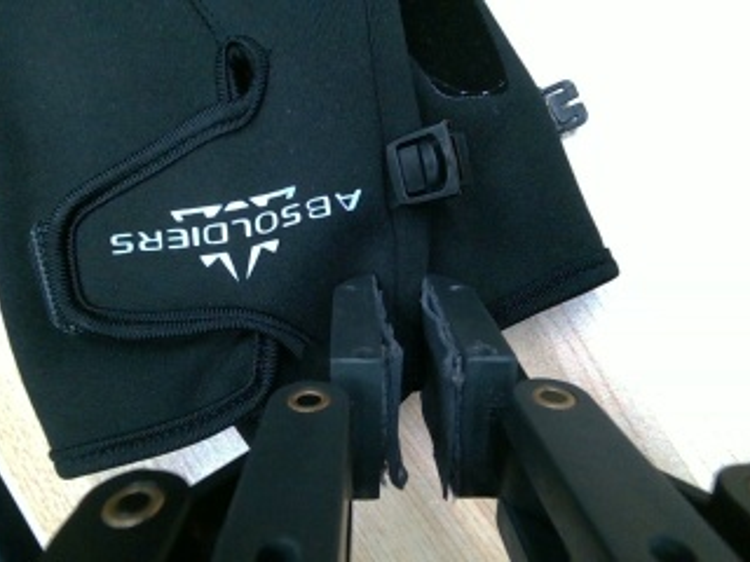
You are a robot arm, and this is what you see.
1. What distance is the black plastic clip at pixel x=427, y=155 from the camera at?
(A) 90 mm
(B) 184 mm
A
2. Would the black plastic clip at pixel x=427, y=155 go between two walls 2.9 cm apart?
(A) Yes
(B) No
A
